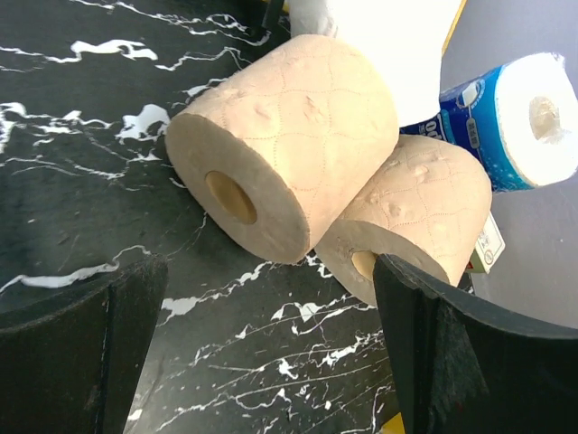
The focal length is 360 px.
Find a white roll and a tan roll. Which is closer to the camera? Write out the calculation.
White roll: at (400, 35), depth ≈ 23.9 cm
Tan roll: at (275, 148), depth ≈ 17.2 cm
Depths: 17.2 < 23.9
Closer to the camera: tan roll
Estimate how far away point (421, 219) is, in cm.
23.8
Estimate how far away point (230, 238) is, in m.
0.266
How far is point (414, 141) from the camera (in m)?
0.283
